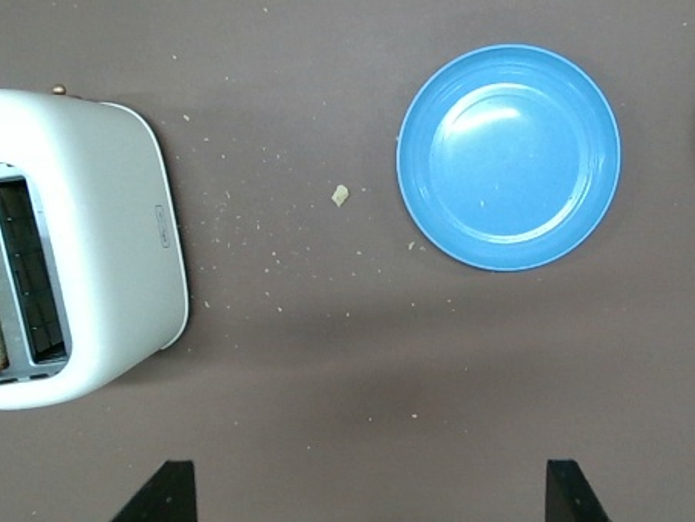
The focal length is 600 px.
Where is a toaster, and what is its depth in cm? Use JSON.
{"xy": [60, 179], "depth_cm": 39.4}
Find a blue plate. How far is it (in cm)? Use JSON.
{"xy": [509, 138], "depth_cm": 53.8}
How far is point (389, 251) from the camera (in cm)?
56.1
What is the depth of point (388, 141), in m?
0.548
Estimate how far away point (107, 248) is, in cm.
42.3
